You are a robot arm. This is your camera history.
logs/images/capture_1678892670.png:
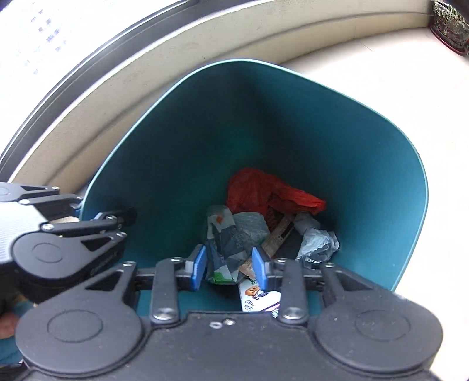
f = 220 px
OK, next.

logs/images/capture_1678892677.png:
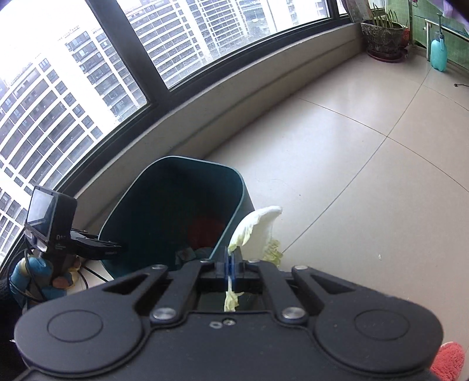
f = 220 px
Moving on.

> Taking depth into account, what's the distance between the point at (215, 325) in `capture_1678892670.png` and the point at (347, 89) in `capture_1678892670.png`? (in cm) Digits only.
54.0
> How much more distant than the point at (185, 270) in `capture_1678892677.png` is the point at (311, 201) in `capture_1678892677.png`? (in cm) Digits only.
41.4
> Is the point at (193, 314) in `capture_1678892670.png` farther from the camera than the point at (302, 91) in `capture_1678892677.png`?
No.
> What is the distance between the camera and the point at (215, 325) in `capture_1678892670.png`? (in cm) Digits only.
5.4
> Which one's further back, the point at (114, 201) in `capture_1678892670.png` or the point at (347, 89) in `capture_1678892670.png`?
point at (347, 89) in `capture_1678892670.png`
